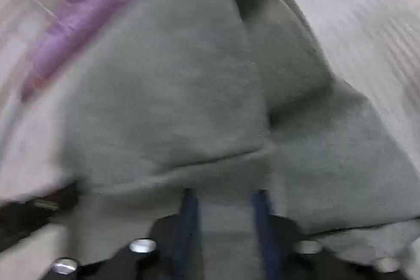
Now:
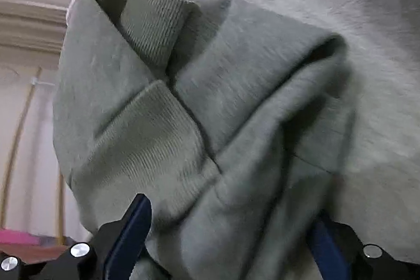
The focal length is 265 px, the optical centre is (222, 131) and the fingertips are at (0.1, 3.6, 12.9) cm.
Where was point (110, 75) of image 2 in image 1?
[219, 109]
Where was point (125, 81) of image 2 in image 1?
[239, 131]
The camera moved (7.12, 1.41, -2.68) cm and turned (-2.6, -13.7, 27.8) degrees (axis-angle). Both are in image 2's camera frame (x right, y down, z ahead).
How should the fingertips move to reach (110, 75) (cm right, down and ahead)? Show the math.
Match in image 1: (219, 109)
Lens distortion: large, but it mostly cancels out here
With the camera's turn undone = (219, 109) rotated by (2.6, 13.7, -27.8) degrees = (268, 85)
Shift in x = 268 − 110 = 158 px
Pixels from centre = 268 − 222 = 46 px
Depth = (focal length × move right − pixels from centre × move ahead) ÷ shift = (265 × 7.12 − 46 × (-2.68)) ÷ 158 = (1886.8 − (-123.28)) ÷ 158 = 2010.08 ÷ 158 = 12.7 cm
Right of the camera ≈ -5.8 cm
Down from the camera ≈ -3.0 cm
From the fingertips = (right, down, depth) − fingertips = (-5.8, -3.0, 12.7) − (0.1, 3.6, 12.9) = (-5.9, -6.6, -0.2) cm
Between the fingers? no
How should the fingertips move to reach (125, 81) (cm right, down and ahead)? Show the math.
Match in image 1: (239, 131)
Lens distortion: small
With the camera's turn undone = (239, 131) rotated by (2.6, 13.7, -27.8) degrees = (297, 95)
Shift in x = 297 − 125 = 172 px
Pixels from centre = 297 − 222 = 75 px
Depth = (focal length × move right − pixels from centre × move ahead) ÷ shift = (265 × 7.12 − 75 × (-2.68)) ÷ 172 = (1886.8 − (-201)) ÷ 172 = 2087.8 ÷ 172 = 12.1 cm
Right of the camera ≈ -4.8 cm
Down from the camera ≈ -2.4 cm
From the fingertips = (right, down, depth) − fingertips = (-4.8, -2.4, 12.1) − (0.1, 3.6, 12.9) = (-4.9, -6.0, -0.8) cm
Between the fingers? no
